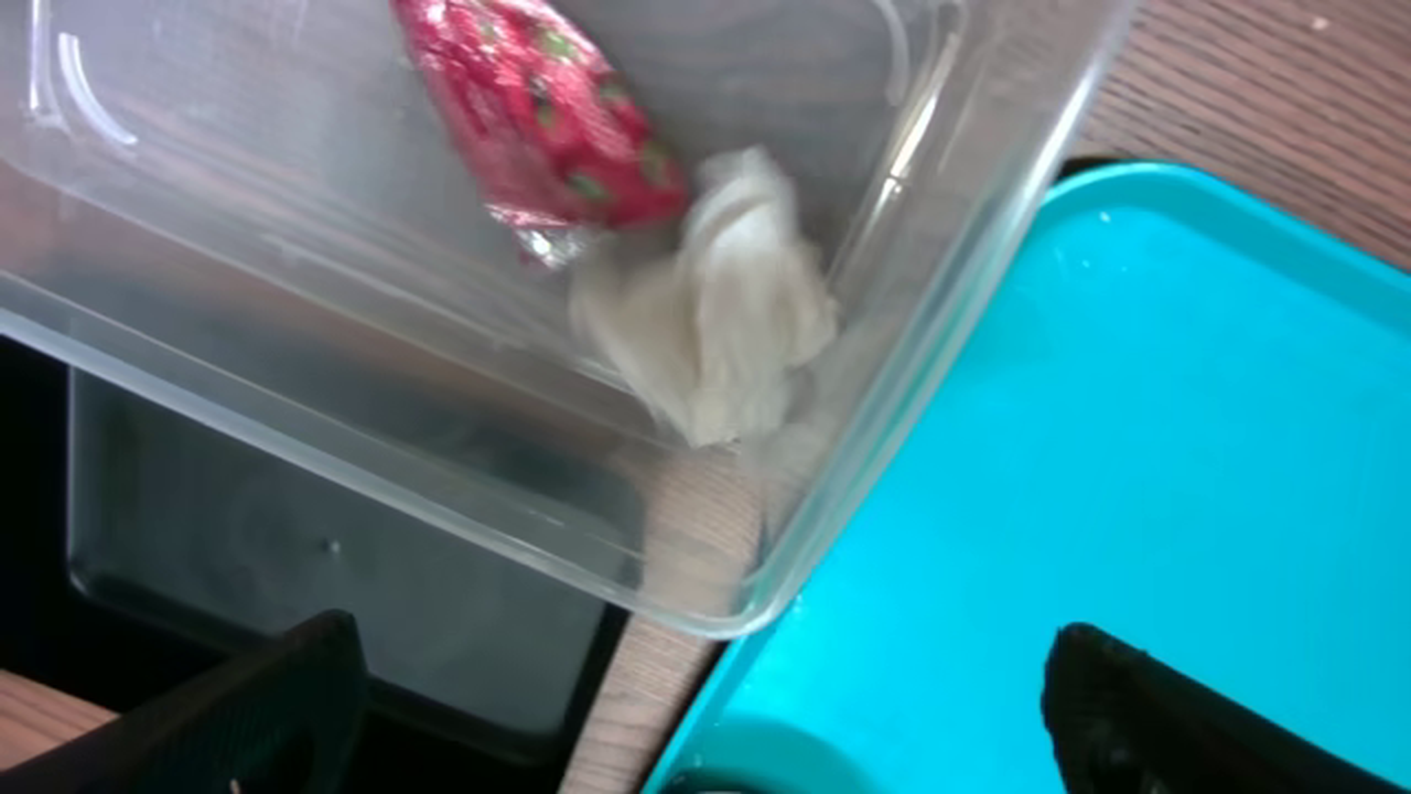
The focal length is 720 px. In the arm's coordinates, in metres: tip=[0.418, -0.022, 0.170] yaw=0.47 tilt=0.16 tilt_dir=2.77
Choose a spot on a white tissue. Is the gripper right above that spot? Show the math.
White tissue: pixel (702, 323)
Going straight down, the gripper lands at: (753, 356)
Gap right in the picture ≈ -0.017 m
Gap up in the picture ≈ 0.011 m
Picture right, in the arm's axes = (cos(yaw), sin(yaw)) = (cos(0.47), sin(0.47)) = (0.892, 0.453)
Picture up, in the arm's axes = (-sin(yaw), cos(yaw)) = (-0.453, 0.892)
Move = gap right * picture right + gap up * picture up = -0.017 * (0.892, 0.453) + 0.011 * (-0.453, 0.892) = (-0.020, 0.002) m
New position = tip + move = (0.418, -0.022) + (-0.020, 0.002) = (0.398, -0.020) m
Distance to move = sqrt((-0.020)^2 + 0.002^2) = 0.02010 m
Lined up (within 0.02 m)? 0.02010 >= 0.02, so no
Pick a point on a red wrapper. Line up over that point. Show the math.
Red wrapper: pixel (552, 131)
Going straight down, the gripper lands at: (753, 356)
Gap right in the picture ≈ -0.063 m
Gap up in the picture ≈ 0.068 m
Picture right, in the arm's axes = (cos(yaw), sin(yaw)) = (cos(0.47), sin(0.47)) = (0.892, 0.453)
Picture up, in the arm's axes = (-sin(yaw), cos(yaw)) = (-0.453, 0.892)
Move = gap right * picture right + gap up * picture up = -0.063 * (0.892, 0.453) + 0.068 * (-0.453, 0.892) = (-0.087, 0.032) m
New position = tip + move = (0.418, -0.022) + (-0.087, 0.032) = (0.331, 0.010) m
Distance to move = sqrt((-0.087)^2 + 0.032^2) = 0.093 m
Lined up to begin with (within 0.02 m)? 0.093 >= 0.02, so no
